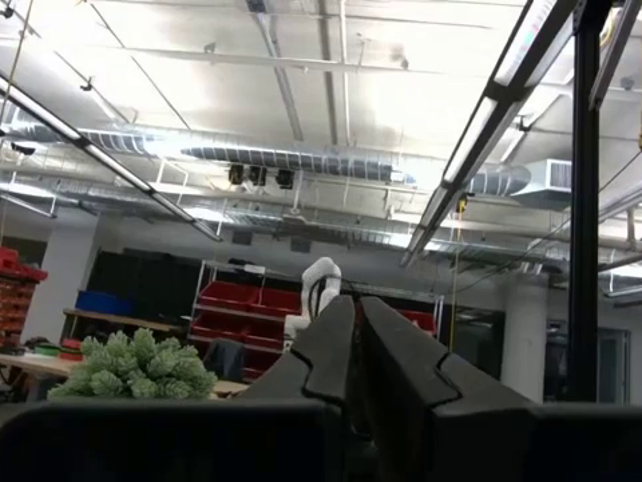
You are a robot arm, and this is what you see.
1. Distance of the spot at (381,230) from the lens?
[A] 15.75 m [B] 8.64 m [C] 28.71 m [D] 4.74 m
D
2. Is the camera more than 0.1 m away from the spot at (428,447)?
[A] Yes [B] No
B
3. What's farther from the viewpoint: the spot at (30,275) or the spot at (221,358)?
[A] the spot at (221,358) [B] the spot at (30,275)
B
4. does the spot at (157,28) sit closer to the lens than the spot at (484,268) does
[A] No [B] Yes
B
5. Say the depth of the spot at (482,114).
[A] 1.30 m [B] 2.27 m
B
